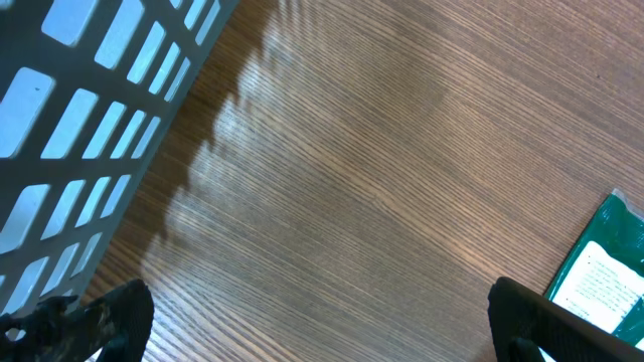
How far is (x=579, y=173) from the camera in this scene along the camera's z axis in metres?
0.243

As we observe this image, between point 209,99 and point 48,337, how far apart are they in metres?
0.199

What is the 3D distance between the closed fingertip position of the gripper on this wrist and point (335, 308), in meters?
0.157

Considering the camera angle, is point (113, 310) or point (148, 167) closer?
point (113, 310)

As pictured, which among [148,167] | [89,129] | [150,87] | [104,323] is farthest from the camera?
[148,167]

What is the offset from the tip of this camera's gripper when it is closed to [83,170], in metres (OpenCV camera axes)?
(-0.121, -0.040, 0.069)

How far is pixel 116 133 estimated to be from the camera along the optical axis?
175 millimetres

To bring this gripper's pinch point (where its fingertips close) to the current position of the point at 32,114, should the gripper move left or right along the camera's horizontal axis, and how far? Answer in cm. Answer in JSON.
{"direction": "left", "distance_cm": 10.5}

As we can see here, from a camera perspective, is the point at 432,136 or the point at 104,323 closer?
the point at 104,323

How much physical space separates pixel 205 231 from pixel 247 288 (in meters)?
0.051

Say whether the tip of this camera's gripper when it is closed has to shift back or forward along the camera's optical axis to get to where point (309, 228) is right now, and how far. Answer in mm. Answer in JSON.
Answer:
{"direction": "forward", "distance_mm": 145}

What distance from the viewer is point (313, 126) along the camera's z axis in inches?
9.46

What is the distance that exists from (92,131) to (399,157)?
0.188 m

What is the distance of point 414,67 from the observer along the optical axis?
0.791 feet

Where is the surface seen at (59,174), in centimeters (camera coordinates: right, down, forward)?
(-12.1, -0.3, 14.9)

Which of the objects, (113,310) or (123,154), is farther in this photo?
(123,154)

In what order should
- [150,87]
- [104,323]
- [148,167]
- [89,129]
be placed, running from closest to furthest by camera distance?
1. [104,323]
2. [89,129]
3. [150,87]
4. [148,167]

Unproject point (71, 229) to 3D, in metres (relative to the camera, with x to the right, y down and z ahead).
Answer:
(-0.140, 0.027, 0.180)

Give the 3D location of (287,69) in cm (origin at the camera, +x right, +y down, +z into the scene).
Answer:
(-2.7, -8.2, 24.0)

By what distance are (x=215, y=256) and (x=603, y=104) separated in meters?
0.311

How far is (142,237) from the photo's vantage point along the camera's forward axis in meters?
0.238

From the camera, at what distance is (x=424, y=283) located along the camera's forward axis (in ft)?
0.793

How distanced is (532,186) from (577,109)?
0.221ft

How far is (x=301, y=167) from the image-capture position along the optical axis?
9.45 inches

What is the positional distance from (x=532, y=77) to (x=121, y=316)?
28.5 centimetres

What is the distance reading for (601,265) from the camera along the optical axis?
0.236m

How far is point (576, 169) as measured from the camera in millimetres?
243
